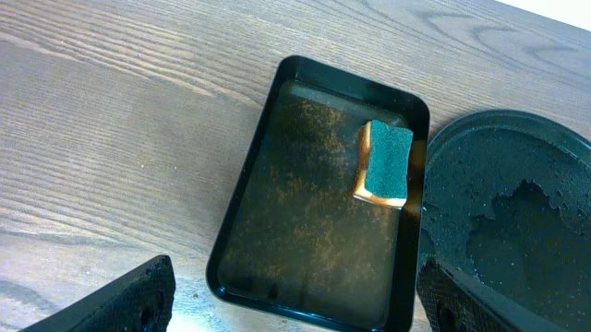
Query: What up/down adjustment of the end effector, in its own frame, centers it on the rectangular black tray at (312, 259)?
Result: down: 5.6 inches
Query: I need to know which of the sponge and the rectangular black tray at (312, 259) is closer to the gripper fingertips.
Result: rectangular black tray
